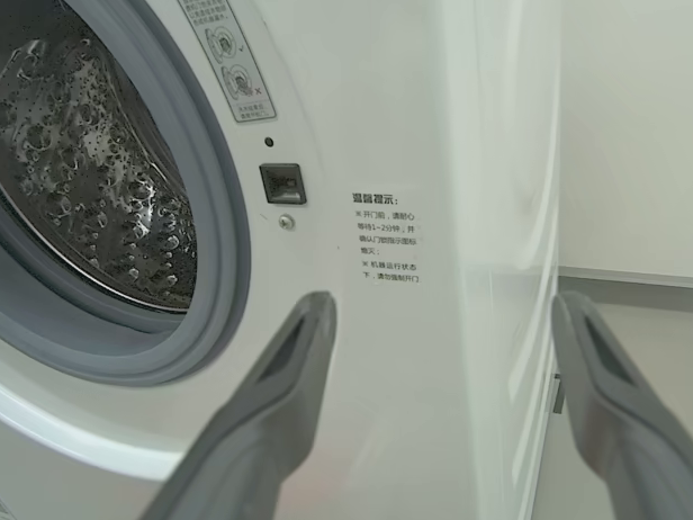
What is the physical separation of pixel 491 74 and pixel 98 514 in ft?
1.715

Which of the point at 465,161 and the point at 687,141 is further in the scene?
the point at 687,141

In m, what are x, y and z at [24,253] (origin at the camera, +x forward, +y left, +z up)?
(0.525, 0.286, 0.004)

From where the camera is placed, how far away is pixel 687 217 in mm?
829

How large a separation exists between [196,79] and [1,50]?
1.055 ft

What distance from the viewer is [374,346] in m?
0.299

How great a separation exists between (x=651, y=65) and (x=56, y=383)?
830 mm

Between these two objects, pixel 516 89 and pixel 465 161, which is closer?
pixel 465 161

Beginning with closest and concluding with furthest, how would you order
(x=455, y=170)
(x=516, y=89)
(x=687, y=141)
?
(x=455, y=170) → (x=516, y=89) → (x=687, y=141)

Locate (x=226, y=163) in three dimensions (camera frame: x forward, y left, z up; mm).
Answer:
(308, 64, 51)

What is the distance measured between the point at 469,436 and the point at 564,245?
0.715m

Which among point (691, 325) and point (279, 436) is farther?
point (691, 325)

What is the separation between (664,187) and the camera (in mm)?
826

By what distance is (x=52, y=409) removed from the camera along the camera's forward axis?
507 mm

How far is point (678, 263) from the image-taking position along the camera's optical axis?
865 mm

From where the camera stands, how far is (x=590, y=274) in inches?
37.14

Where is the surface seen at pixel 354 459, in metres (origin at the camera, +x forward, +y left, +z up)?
(0.355, -0.004, -0.130)

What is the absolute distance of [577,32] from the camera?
787 mm

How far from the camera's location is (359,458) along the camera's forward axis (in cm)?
35.2

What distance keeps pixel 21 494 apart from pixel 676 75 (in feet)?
3.172

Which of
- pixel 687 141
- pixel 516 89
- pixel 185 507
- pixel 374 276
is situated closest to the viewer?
pixel 185 507

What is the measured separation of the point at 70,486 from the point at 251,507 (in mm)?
550

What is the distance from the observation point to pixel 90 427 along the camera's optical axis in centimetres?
49.4
